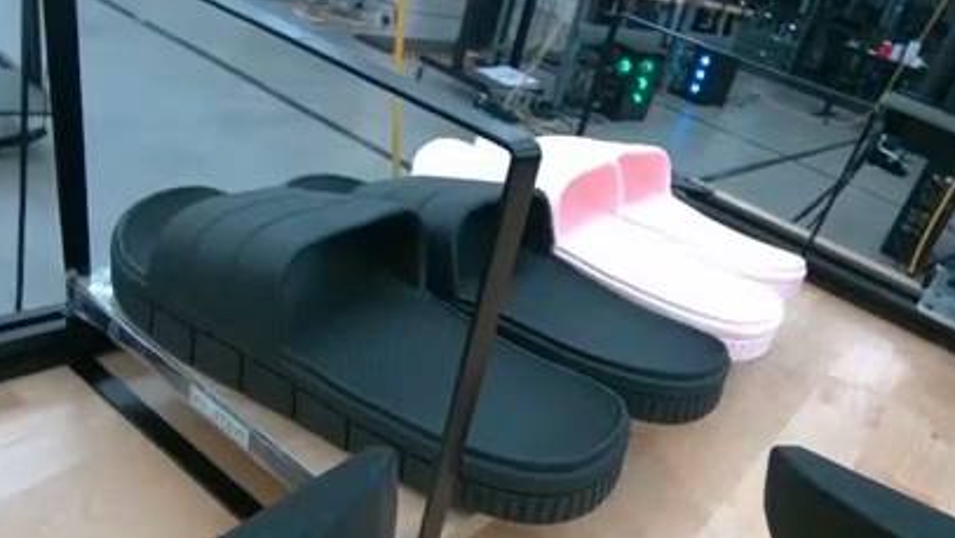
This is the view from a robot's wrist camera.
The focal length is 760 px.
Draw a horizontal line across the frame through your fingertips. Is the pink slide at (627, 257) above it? Yes.
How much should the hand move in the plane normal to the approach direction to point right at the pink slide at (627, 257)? 4.9 cm right, 4.0 cm down.
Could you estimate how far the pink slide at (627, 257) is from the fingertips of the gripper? 33.6 cm.
